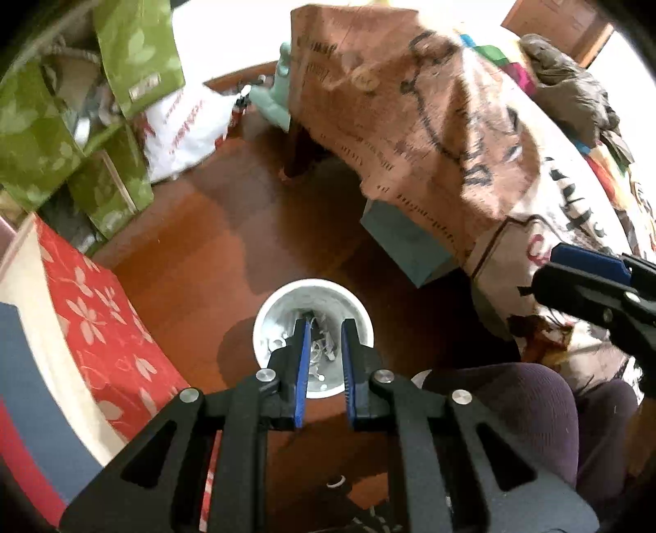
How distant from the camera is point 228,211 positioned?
60.8 cm

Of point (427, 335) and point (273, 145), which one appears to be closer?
point (427, 335)

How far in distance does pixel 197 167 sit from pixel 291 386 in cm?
75.1

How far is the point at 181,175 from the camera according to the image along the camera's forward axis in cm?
61.4

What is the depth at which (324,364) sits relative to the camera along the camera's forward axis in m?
0.502

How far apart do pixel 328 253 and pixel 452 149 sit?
1.361 ft

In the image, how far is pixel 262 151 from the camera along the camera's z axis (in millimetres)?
700

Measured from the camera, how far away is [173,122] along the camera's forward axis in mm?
493

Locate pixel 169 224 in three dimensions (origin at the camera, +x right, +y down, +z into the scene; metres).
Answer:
(-0.419, -0.106, 0.558)

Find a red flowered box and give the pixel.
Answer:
[103,312]

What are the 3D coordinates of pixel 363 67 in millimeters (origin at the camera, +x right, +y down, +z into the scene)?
(49, -284, 279)

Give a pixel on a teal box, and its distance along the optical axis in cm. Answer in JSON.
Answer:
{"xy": [406, 242], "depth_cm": 58.4}

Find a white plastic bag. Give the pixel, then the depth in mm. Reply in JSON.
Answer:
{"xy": [185, 127], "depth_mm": 521}

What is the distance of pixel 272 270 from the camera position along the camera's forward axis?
58.1cm

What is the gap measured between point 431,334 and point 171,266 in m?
0.679

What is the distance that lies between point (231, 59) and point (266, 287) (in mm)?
895

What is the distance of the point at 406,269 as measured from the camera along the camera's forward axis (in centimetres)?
63.5

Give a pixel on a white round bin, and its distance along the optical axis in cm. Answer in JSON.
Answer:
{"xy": [267, 316], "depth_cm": 38.4}

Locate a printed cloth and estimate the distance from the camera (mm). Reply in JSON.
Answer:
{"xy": [431, 123], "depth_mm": 242}

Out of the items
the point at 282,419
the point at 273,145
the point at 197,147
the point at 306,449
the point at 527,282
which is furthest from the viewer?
the point at 273,145

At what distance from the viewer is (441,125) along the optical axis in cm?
24.3

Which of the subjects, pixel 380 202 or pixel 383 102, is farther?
pixel 380 202
